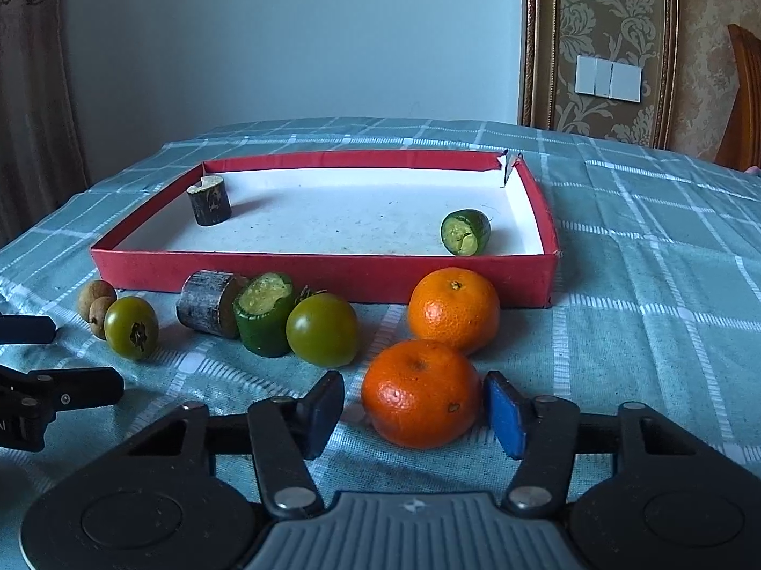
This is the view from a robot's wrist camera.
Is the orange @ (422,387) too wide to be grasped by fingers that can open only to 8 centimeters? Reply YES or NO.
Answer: NO
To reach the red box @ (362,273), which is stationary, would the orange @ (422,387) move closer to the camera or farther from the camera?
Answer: farther
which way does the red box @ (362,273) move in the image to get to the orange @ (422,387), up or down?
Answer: down
